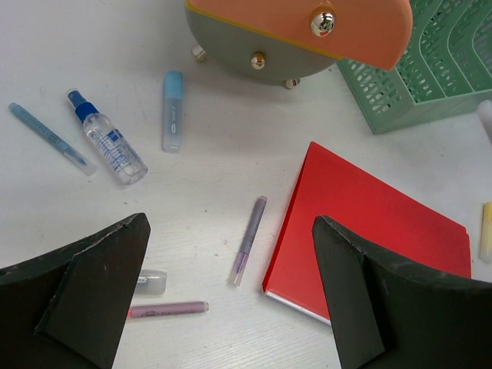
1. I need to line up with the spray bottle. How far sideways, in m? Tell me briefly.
Around 0.139 metres to the left.
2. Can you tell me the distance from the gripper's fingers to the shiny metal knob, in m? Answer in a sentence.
I estimate 0.200 metres.
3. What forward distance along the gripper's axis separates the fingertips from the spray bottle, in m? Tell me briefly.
Around 0.170 metres forward.
